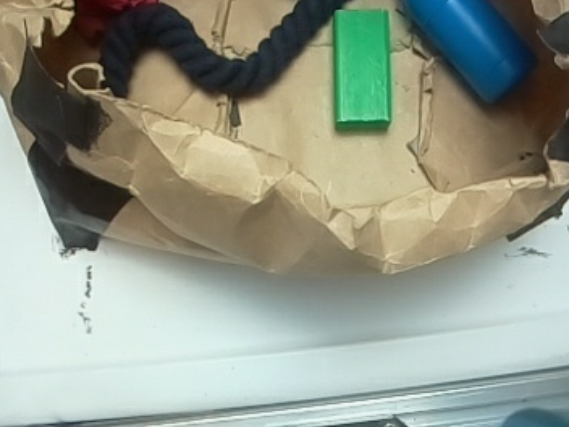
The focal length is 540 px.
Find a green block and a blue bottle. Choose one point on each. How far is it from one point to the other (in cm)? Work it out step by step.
Green block: pixel (359, 33), depth ≈ 27.9 cm
Blue bottle: pixel (450, 8), depth ≈ 26.2 cm
Gap across the image ≈ 4.4 cm
Depth gap = 27.9 - 26.2 = 1.7 cm
Total distance = √(gap across the image² + depth gap²) = √(4.4² + 1.7²) = 4.7 cm
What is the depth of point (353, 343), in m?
0.28
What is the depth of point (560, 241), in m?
0.28
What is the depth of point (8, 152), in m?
0.29
